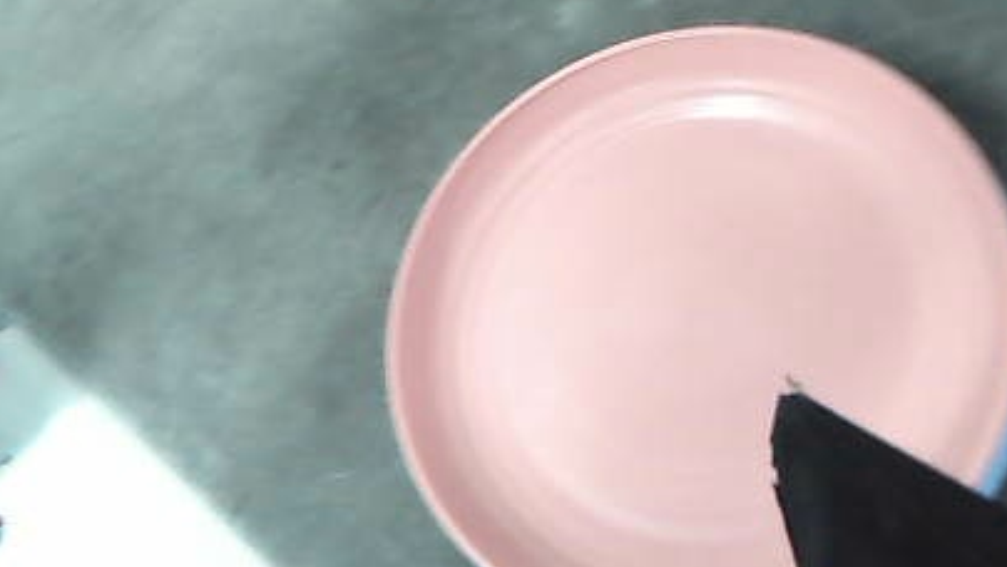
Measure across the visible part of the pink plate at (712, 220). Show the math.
Physical size ~ 20.1 cm
Edges: (447, 531), (959, 127)
Apparent size = sqrt((959 - 447)**2 + (531 - 127)**2) = 652 px
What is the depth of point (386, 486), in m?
0.42
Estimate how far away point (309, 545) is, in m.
0.43
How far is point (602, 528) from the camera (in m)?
0.35
